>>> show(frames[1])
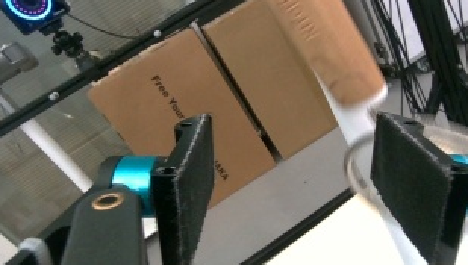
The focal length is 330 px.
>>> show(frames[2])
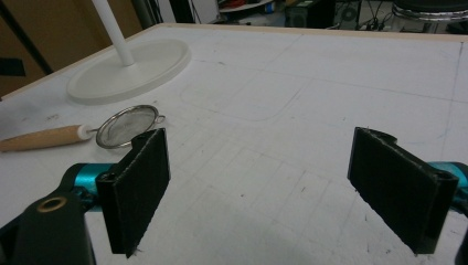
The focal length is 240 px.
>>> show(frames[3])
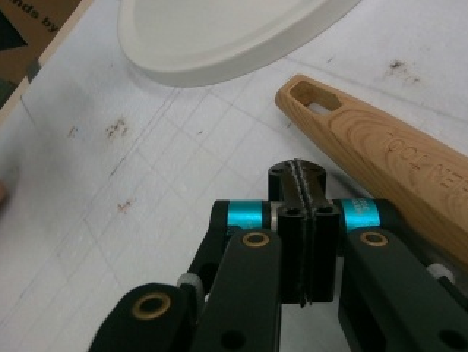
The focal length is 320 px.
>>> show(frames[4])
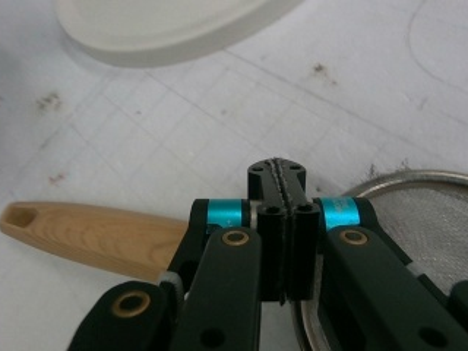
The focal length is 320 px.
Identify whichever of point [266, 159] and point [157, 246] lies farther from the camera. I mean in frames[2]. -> point [266, 159]
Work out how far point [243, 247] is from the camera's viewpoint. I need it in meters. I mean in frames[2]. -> 0.15
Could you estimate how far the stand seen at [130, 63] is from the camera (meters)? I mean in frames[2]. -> 0.40
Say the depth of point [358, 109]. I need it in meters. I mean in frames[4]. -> 0.12
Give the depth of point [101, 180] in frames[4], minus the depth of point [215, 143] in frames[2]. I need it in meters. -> -0.08
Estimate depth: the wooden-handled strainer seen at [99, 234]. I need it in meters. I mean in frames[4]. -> 0.13
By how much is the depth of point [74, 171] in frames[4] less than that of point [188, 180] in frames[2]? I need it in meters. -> 0.04
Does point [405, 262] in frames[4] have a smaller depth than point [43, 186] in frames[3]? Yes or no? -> yes
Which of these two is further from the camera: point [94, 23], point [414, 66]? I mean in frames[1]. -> point [94, 23]
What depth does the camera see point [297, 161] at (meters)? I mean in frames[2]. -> 0.19
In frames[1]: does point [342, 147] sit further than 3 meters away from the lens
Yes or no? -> no
